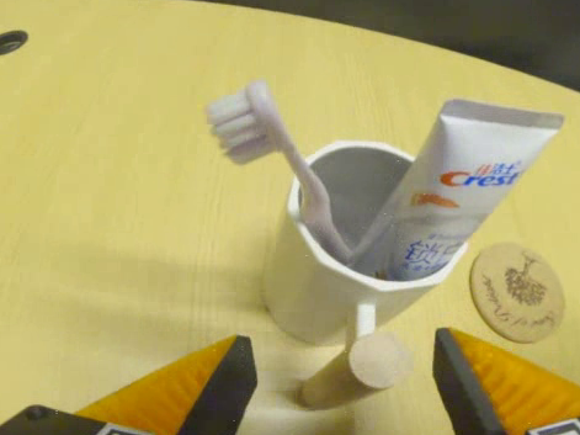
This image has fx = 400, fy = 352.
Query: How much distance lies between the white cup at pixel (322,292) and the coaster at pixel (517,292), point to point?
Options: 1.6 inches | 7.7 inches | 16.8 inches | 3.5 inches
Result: 7.7 inches
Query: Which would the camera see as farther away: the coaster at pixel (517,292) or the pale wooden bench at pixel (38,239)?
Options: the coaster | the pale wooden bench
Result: the coaster
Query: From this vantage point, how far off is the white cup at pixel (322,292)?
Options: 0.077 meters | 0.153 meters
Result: 0.153 meters
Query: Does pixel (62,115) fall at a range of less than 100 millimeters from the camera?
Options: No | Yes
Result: No
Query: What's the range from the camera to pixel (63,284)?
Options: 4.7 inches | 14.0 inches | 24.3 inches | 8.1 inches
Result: 8.1 inches
